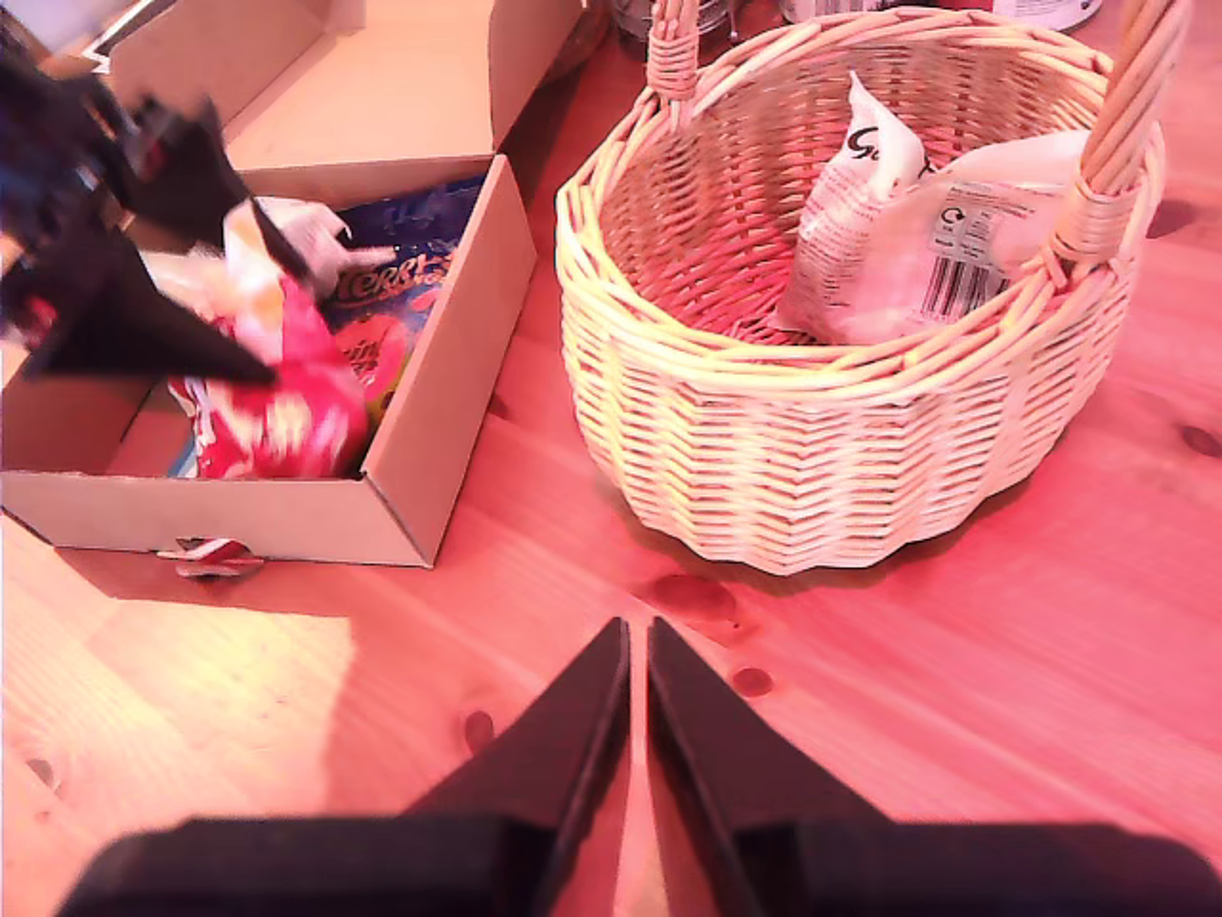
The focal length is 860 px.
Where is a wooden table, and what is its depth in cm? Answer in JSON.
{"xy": [917, 688], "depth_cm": 29.6}
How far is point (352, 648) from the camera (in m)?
0.34
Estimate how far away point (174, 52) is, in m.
0.48
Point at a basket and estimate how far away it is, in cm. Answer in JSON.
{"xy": [764, 442], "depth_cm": 25.5}
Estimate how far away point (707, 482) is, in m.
0.28
